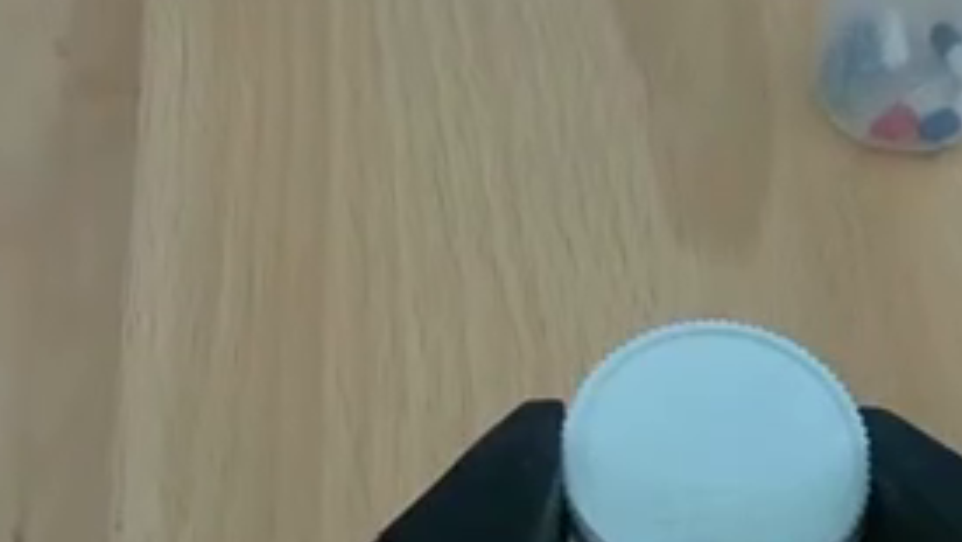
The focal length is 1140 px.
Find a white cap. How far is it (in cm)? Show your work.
Pixel: (718, 445)
Endpoints: (564, 463), (865, 463)
Apparent span = 865 − 564 = 301 px
Real span ≈ 2.6 cm
Distance from the camera = focal length × real span ÷ apparent span = 1140 × 2.6 ÷ 301 = 9.8 cm
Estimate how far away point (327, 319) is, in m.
0.186
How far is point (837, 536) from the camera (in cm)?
9.3
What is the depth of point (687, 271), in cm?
19.2
